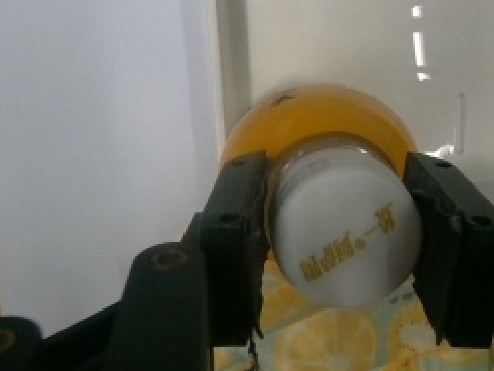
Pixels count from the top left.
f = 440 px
**Quick check: width of the white cap located at (347, 238)?
[A] 3.0 cm
[B] 1.5 cm**
A

**Estimate the distance from the camera to the white cap located at (347, 238).
[A] 6.0 cm
[B] 8.9 cm**
B

**Checking: how far is the cloth located at (347, 359) from my camera right now?
[A] 31.0 cm
[B] 18.6 cm**
B

